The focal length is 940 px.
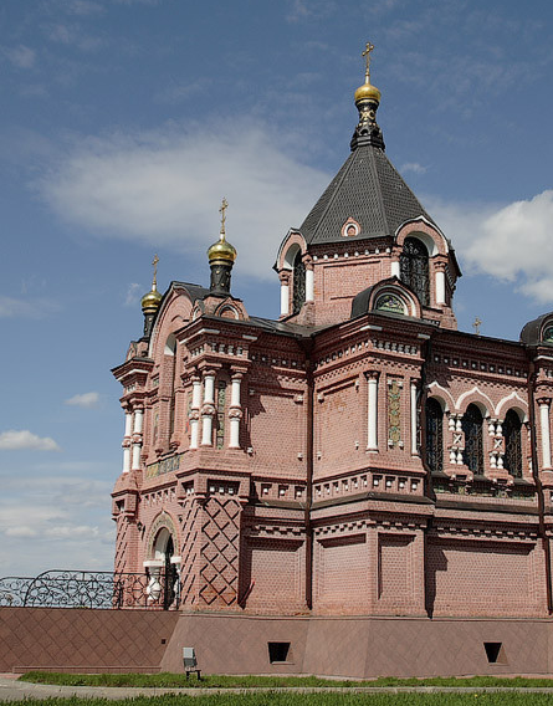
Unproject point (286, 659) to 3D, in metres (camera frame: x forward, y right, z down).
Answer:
(18.61, 0.20, 5.98)

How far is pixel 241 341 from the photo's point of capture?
19.3 meters

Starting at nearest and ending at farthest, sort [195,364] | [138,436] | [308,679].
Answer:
[308,679]
[195,364]
[138,436]

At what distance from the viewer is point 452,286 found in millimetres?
23047

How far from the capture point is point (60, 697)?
1211 centimetres

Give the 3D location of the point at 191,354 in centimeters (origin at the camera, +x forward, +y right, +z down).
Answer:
(1958, -175, 3)

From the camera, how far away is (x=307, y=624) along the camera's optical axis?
19.0 metres

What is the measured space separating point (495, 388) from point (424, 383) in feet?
6.91

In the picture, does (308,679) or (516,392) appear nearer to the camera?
(308,679)

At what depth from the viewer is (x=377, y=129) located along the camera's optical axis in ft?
81.7

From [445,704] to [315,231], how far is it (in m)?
13.0

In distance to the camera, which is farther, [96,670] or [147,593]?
[147,593]

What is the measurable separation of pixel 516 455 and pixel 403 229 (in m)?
5.77

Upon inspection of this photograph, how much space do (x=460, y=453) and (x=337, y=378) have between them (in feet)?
10.1

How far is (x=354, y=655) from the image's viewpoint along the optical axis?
17.2 metres

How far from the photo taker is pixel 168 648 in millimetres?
17907

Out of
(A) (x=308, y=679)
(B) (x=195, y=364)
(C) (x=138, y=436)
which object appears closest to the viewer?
(A) (x=308, y=679)

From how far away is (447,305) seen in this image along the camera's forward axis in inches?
878

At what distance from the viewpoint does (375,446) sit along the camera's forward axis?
18.2m

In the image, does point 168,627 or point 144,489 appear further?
point 144,489

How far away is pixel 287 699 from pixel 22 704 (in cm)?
331

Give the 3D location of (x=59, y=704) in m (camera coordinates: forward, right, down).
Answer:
(11.07, -2.50, 4.03)

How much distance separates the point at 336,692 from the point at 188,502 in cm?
637
